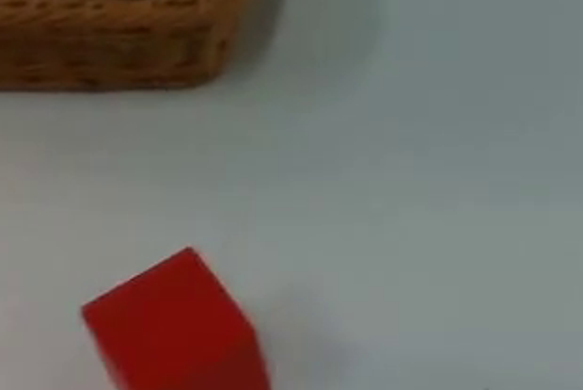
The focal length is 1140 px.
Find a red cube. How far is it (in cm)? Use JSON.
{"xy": [175, 341], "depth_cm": 40.8}
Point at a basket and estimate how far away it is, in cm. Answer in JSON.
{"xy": [4, 12], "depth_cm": 49.3}
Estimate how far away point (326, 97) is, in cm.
55.4
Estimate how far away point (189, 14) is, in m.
0.491
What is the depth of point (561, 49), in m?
0.572
